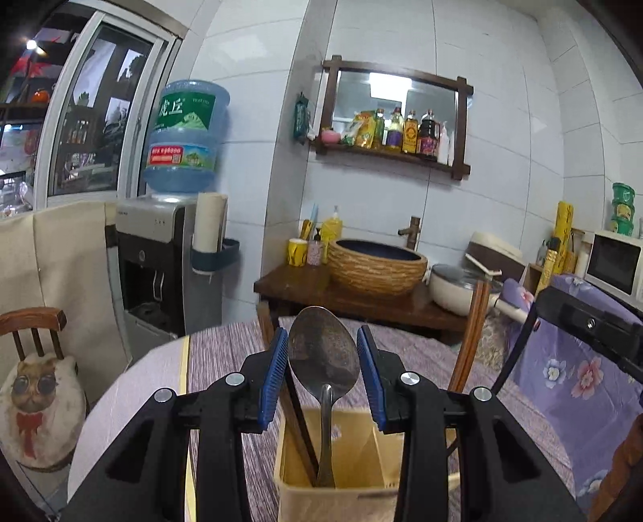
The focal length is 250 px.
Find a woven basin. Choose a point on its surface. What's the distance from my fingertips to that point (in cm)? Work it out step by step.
Where the fingertips would meet: pixel (321, 333), depth ≈ 13.1 cm
Woven basin: pixel (369, 267), depth ≈ 75.8 cm
Ahead = object depth − fingertip depth = 75.8 − 13.1 = 62.7 cm
Right of the fingertips ≈ 14.7 cm
Down from the fingertips ≈ -4.3 cm
Total distance = √(ahead² + right² + down²) = √(62.7² + 14.7² + (-4.3)²) = 64.5 cm
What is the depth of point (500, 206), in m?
0.98
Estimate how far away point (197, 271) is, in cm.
66.3
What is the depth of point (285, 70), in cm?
66.5
